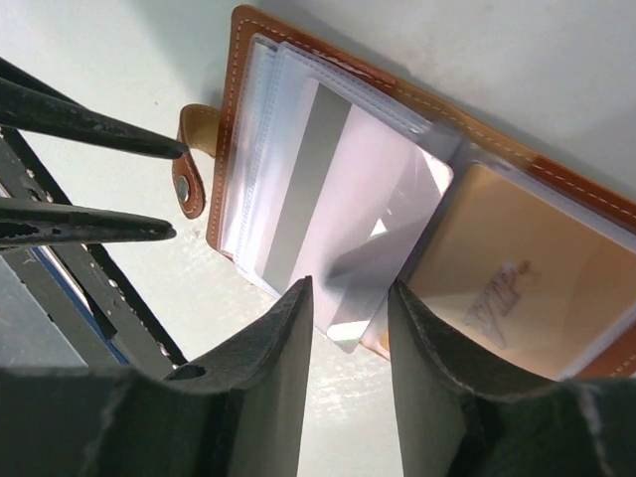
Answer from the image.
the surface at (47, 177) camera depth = 0.27 m.
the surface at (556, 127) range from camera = 0.11 m.
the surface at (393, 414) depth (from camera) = 0.19 m.
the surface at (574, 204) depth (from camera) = 0.11 m.
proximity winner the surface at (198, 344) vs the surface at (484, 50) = The surface at (484, 50).
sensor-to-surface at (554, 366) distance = 0.12 m.
